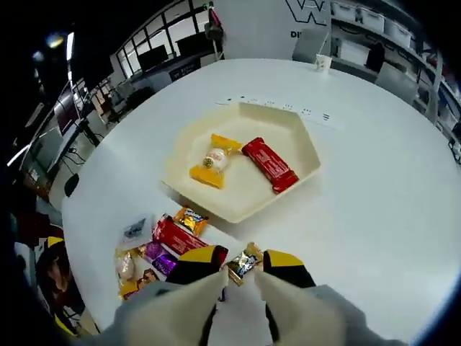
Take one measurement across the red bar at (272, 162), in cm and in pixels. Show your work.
Physical size ≈ 2.8 cm
Edge pixels: (261, 171), (279, 157)
Size in the image = √((279 − 261)² + (171 − 157)²) = 23 px
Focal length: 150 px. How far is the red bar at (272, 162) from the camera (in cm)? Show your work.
Depth = focal length × physical size / size in the image = 150 × 2.8 / 23 = 18.3 cm
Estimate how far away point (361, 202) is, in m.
0.147
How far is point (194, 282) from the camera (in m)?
0.061
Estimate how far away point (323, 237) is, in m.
0.136
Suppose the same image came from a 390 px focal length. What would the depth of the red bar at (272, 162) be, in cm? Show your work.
Depth = focal length × physical size / size in the image = 390 × 2.8 / 23 = 47.5 cm
